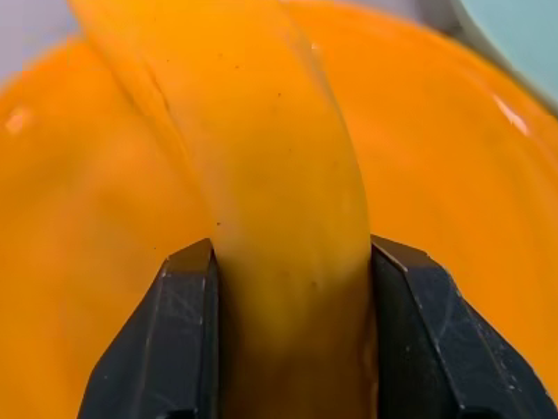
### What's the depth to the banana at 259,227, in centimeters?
8.6 cm.

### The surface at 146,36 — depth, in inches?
3.8 in.

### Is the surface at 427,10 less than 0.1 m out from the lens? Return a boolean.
False

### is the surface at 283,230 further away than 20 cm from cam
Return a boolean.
False

